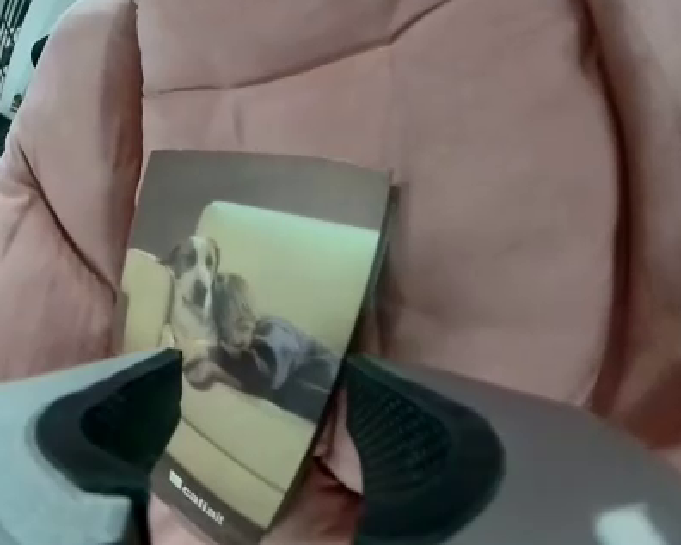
### If you measured straight from point (387, 6) to point (122, 155) with a ruler, what would you get?
Straight line: 25.5 centimetres.

### What is the Euclidean distance between point (269, 145) and point (177, 81)?
About 11.6 centimetres, straight-line.

### Let me know whether point (337, 79) is farther from the camera than 30 centimetres.
no

